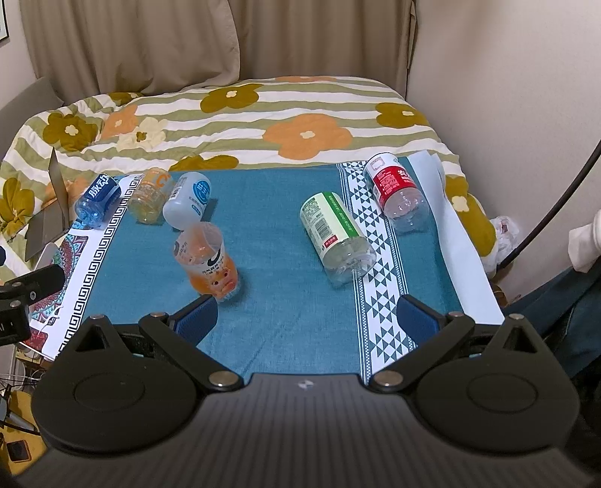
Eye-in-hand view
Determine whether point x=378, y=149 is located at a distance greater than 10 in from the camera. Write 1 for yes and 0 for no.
1
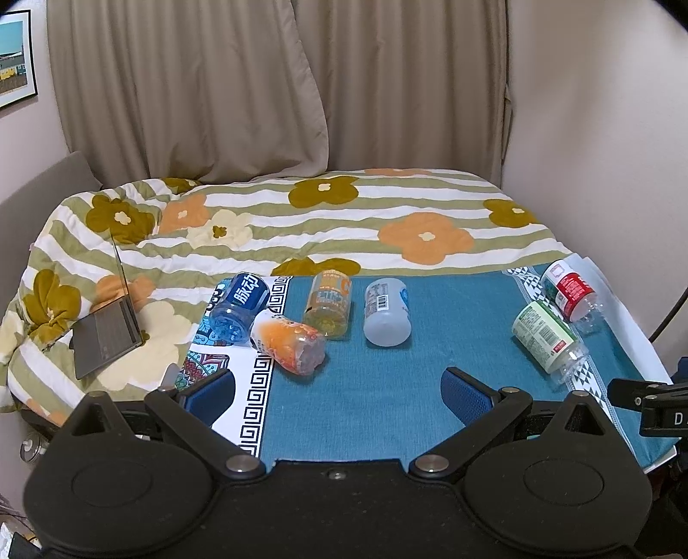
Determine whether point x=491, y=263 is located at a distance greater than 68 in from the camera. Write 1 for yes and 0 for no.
0
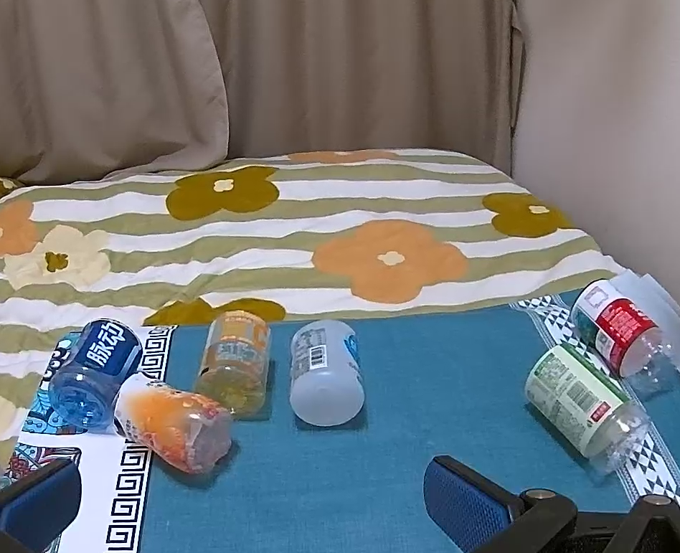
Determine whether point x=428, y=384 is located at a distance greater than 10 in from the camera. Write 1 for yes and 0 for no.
1
